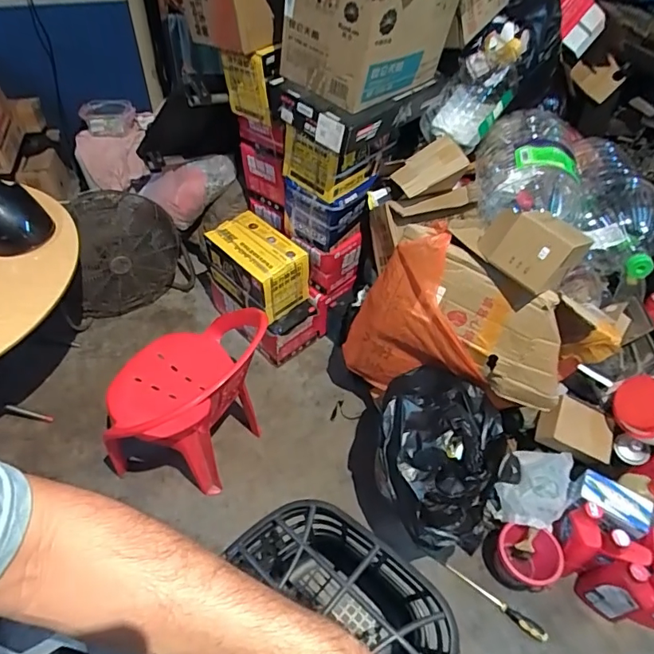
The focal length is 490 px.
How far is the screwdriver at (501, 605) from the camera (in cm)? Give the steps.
Edge pixels: (448, 564), (547, 640)
Actual span across the view ≈ 31.7 cm
Apparent span = √((547 − 448)² + (640 − 564)²) = 125 px
Distance = focal length × actual span / apparent span = 490 × 31.7 / 125 = 124.3 cm
